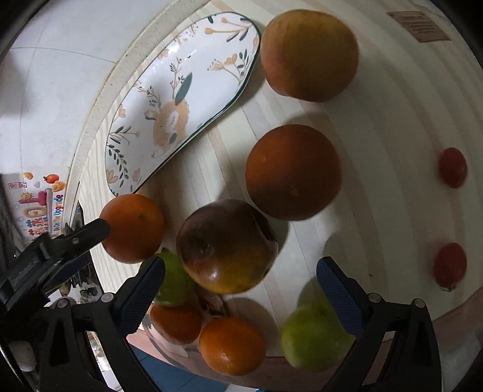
Is the list [the orange near <133, 228>, the yellow-red fruit near <308, 54>] already sorted by image x from smallest to largest, with x growing rightward?
A: yes
B: no
Answer: A
To nest the yellow-red fruit near <308, 54> onto the orange near <133, 228>, which horizontal direction must the yellow-red fruit near <308, 54> move as the camera sees it: right or left?
A: right
B: left
Answer: B
Laying a cloth over one half of the frame, right or left, which half leaves the part of the striped cloth near <377, 121> covered?
A: left
B: right
Answer: B
